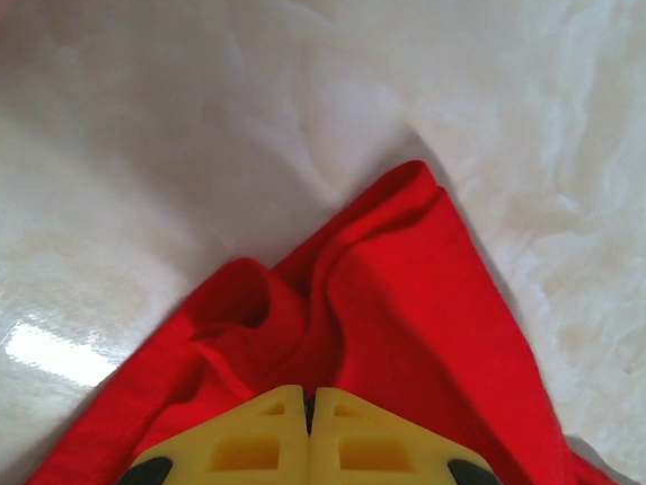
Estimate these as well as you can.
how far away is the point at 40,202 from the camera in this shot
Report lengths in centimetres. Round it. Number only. 10
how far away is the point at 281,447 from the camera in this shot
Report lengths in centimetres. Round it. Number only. 7
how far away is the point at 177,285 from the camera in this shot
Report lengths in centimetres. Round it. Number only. 12
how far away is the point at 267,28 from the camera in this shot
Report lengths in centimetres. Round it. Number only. 11
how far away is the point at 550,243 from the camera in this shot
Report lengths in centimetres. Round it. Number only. 18
